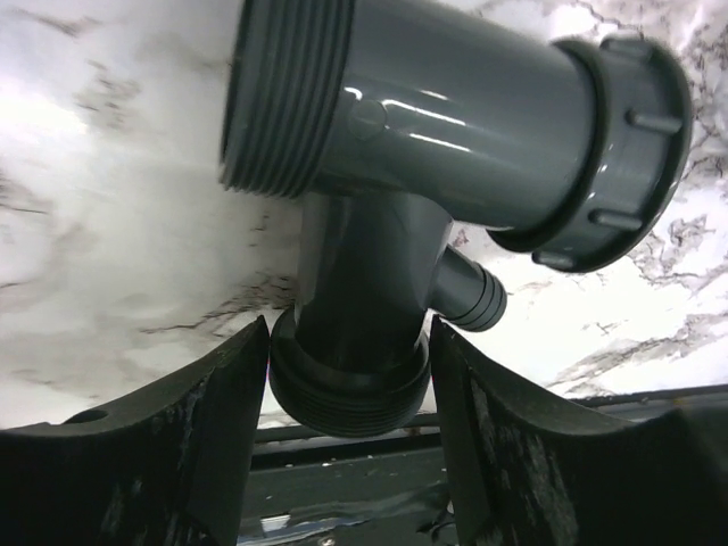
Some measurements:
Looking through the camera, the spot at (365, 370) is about 5 inches away.
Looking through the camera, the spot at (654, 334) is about 11 inches away.
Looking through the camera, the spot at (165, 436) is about 3 inches away.
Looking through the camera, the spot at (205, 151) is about 5 inches away.
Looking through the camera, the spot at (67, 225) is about 5 inches away.
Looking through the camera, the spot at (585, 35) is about 6 inches away.
